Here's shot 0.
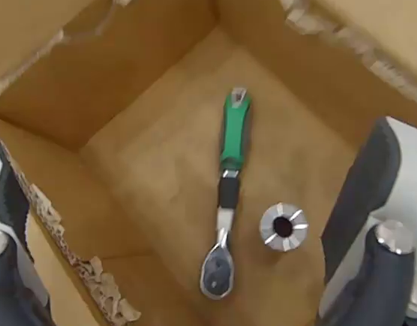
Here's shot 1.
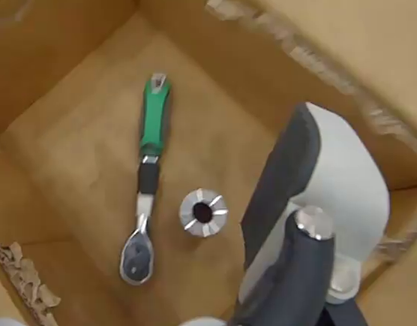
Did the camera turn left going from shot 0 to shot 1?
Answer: no
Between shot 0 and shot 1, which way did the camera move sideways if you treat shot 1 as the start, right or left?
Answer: left
